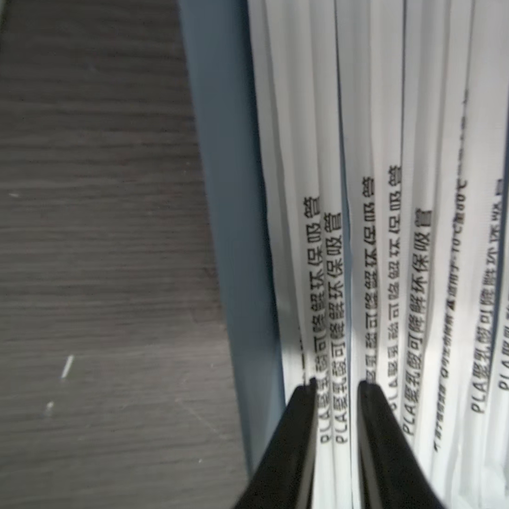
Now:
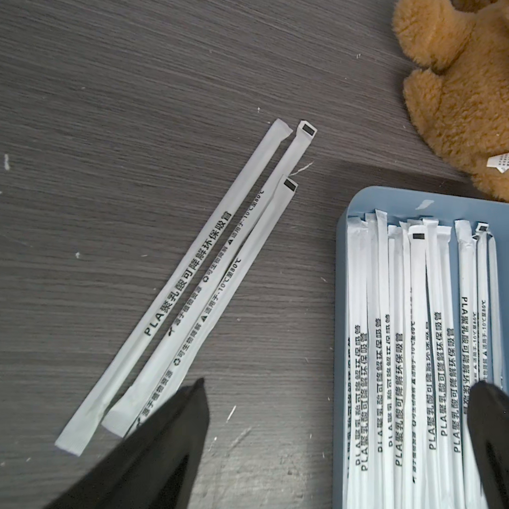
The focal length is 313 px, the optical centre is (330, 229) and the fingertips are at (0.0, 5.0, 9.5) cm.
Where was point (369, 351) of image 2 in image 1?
[347, 251]
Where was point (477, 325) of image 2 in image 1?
out of view
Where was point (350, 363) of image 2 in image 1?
[297, 280]
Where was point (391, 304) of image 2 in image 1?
[407, 140]
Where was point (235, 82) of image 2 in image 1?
out of view
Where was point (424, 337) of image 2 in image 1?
[487, 216]
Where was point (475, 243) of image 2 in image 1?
out of view
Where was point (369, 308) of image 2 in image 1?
[348, 151]
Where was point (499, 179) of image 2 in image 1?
out of view
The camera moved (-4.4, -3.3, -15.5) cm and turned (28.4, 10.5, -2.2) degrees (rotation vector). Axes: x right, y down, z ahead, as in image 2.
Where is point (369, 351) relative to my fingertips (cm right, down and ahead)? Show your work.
In image 1: (347, 251)
Lens distortion: small
Corrected for the turn = (347, 251) rotated by (-28.4, -10.5, 2.2) degrees = (281, 429)
Disparity in x = 281 - 369 = -88 px
Pixels from centre = 281 - 330 = -49 px
Depth = (focal length * move right - pixels from centre * move ahead) / disparity = (313 * (-4.4) - (-49) * (-15.5)) / (-88) = (-1377.2 - 759.5) / (-88) = -2136.7 / (-88) = 24.3 cm
Right of the camera ≈ 3.0 cm
Down from the camera ≈ 8.9 cm
From the fingertips = (right, down, depth) - fingertips = (3.0, 8.9, 24.3) - (0.0, 5.0, 9.5) = (3.0, 3.9, 14.8) cm
Between the fingers? no
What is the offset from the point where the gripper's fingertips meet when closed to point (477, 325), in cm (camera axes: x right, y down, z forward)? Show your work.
In image 1: out of view, so can't triangulate
Depth by eye ≈ 28.3 cm
Right of the camera ≈ 13.3 cm
Down from the camera ≈ 8.1 cm
From the fingertips = (right, down, depth) - fingertips = (13.3, 8.1, 28.3) - (0.0, 5.0, 9.5) = (13.3, 3.1, 18.8) cm
Between the fingers? no
